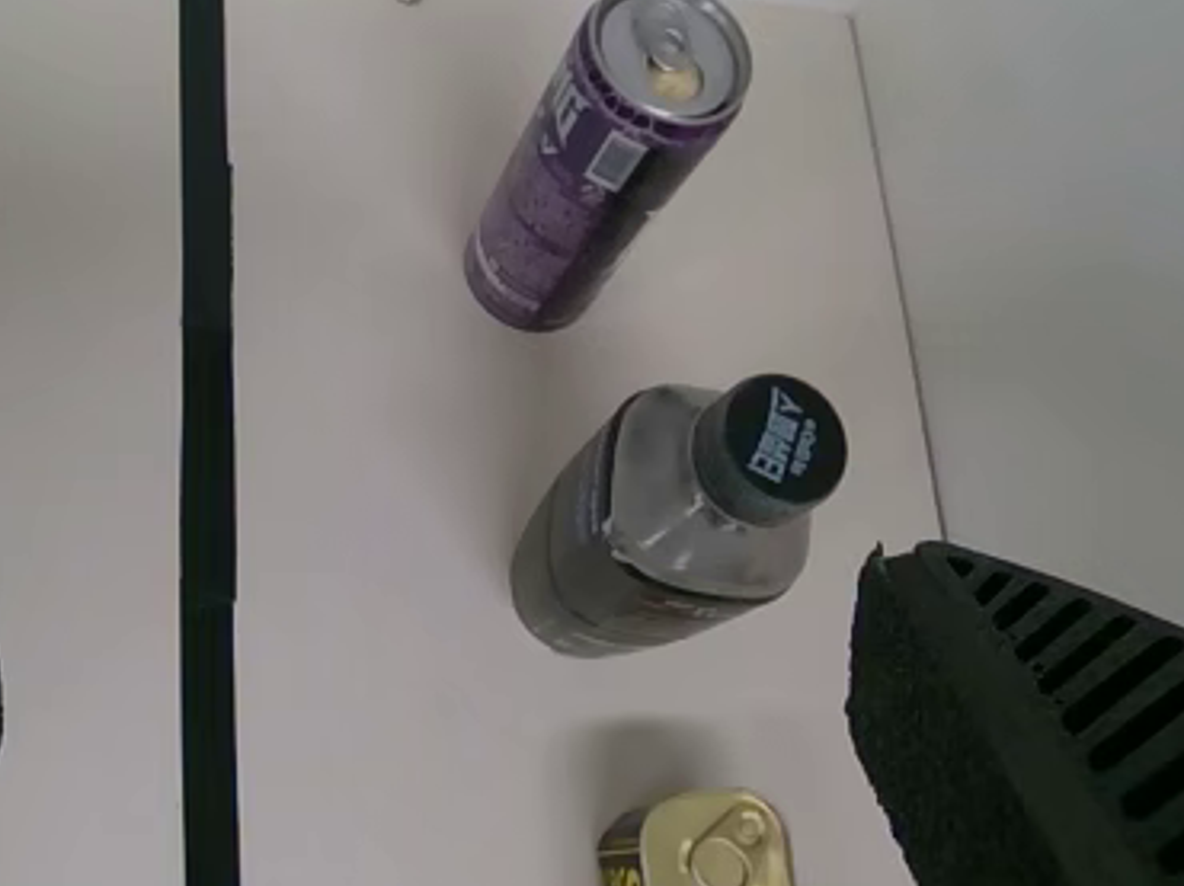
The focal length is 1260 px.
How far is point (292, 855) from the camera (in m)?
0.431
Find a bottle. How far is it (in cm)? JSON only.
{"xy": [673, 529], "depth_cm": 36.3}
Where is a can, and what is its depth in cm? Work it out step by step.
Location: (657, 65)
Opposite edges: (537, 106), (663, 200)
Size in pixels = sqrt((663 - 537)^2 + (200 - 106)^2) = 157 px
True size: about 5.1 cm
Depth = focal length * true size / size in pixels = 1260 * 5.1 / 157 = 40.9 cm
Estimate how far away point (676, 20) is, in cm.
39.2
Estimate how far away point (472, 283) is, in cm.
51.3
